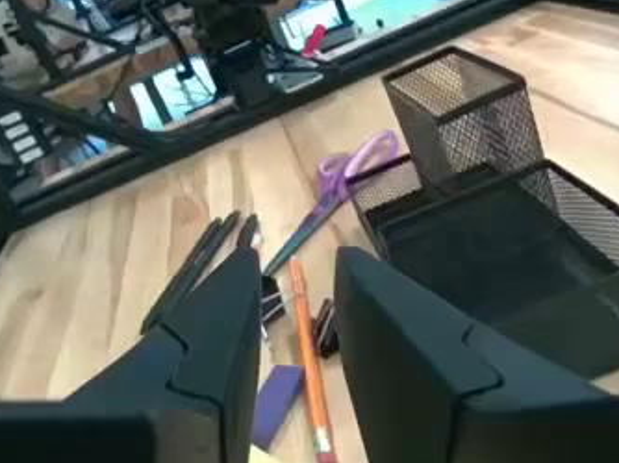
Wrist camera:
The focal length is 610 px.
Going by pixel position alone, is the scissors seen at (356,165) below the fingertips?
No.
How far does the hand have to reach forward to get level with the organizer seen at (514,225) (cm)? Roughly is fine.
22 cm.
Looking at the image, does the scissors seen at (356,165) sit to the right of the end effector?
Yes.
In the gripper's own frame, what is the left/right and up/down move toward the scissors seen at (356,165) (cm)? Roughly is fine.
Right 8 cm, down 12 cm.
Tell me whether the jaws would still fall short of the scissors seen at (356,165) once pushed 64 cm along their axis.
No.
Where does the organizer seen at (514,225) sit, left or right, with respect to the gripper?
Right.
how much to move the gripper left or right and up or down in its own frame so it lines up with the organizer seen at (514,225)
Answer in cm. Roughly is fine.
Right 14 cm, down 9 cm.
